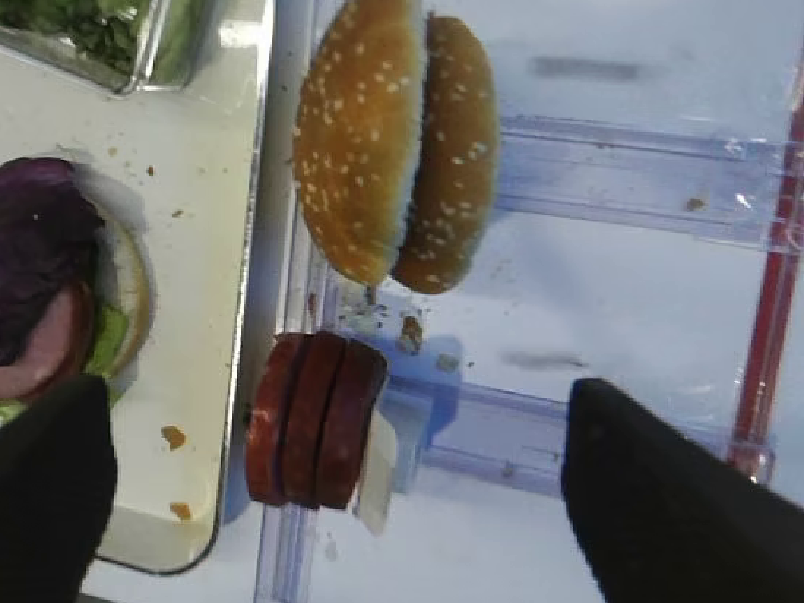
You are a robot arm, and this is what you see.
Only counting the approach direction, the bun at pixel (357, 132) is forward of the fingertip plane by 9.0 cm.
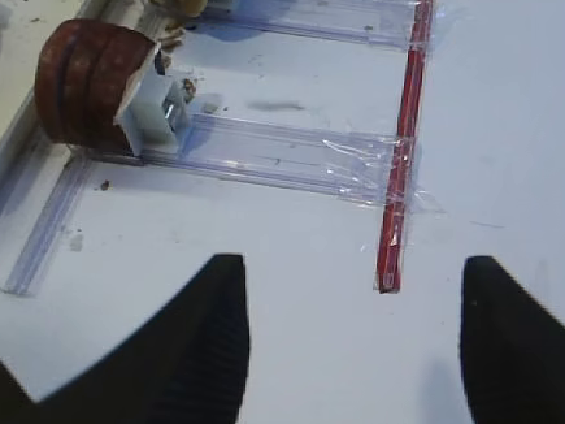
Only counting the approach direction, the red strip at pixel (417, 57) is forward of the fingertip plane by 27.4 cm.
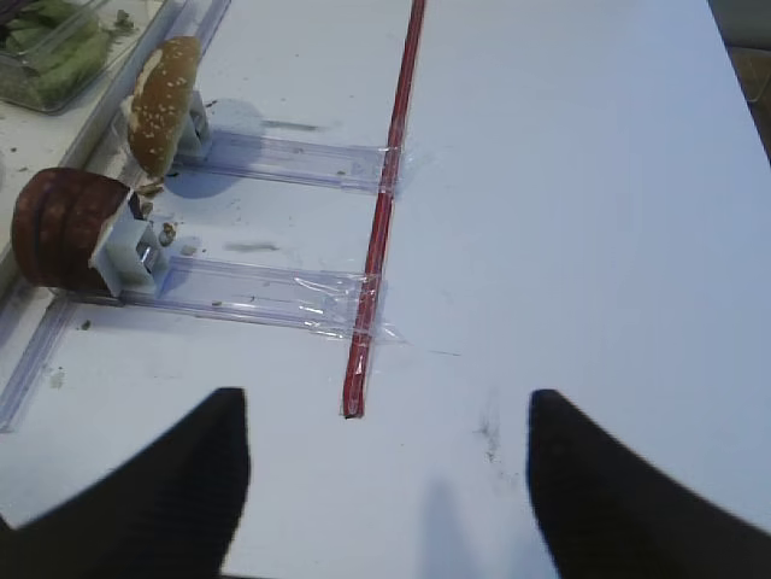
Only counting the approach direction, the red strip at pixel (381, 223) is forward of the fingertip plane by 26.0 cm.
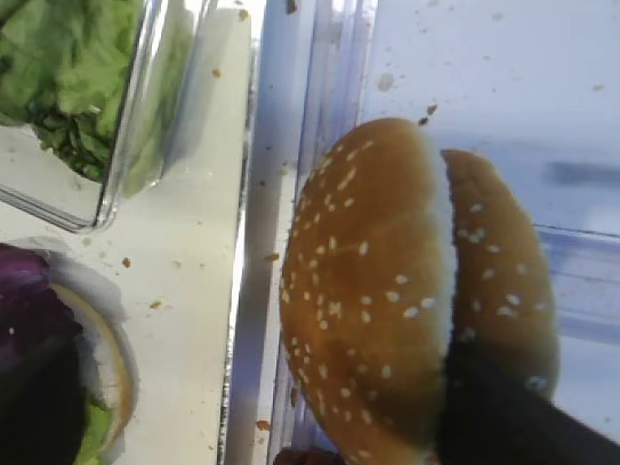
Only counting the approach direction, the bun at pixel (367, 285) is forward of the fingertip plane by 0.9 cm.
